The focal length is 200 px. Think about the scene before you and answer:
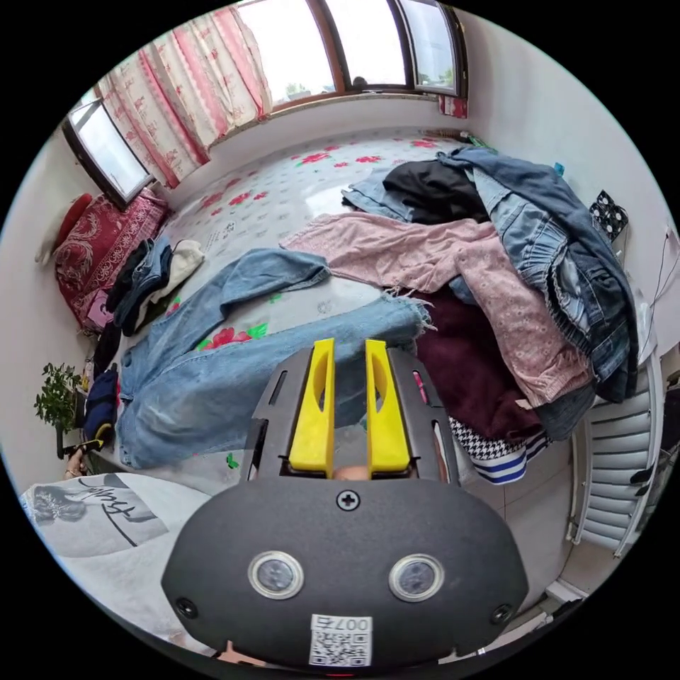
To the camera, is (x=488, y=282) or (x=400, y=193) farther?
(x=400, y=193)

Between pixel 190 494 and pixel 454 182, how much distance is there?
1.024 m

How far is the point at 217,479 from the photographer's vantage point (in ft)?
1.149

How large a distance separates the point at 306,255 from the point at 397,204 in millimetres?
327

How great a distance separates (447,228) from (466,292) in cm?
18.1

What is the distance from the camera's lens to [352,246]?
0.500 meters

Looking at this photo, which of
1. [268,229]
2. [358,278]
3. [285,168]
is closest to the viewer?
[358,278]

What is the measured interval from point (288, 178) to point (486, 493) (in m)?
1.501

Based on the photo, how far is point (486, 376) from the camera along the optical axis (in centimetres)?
30.1

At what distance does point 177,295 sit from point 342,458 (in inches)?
33.67

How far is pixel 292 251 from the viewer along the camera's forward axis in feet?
1.719

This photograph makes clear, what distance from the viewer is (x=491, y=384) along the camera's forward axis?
0.293 meters

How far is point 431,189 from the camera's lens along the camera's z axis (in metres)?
0.388

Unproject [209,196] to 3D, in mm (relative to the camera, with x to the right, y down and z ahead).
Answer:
(-1009, -1165, 1094)

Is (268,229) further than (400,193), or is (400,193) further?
(268,229)

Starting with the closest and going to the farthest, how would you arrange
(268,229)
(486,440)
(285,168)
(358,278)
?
1. (486,440)
2. (358,278)
3. (268,229)
4. (285,168)

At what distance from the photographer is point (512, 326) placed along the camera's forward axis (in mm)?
248

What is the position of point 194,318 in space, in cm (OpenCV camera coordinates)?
(-48.4, -9.2, 56.3)

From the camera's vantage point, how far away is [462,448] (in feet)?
0.975

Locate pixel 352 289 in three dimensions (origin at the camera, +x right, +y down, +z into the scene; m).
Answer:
(0.035, -0.139, 0.479)

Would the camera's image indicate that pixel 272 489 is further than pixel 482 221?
No

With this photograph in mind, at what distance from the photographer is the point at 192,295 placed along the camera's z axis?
60.9 cm

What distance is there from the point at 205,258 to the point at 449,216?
91.1cm
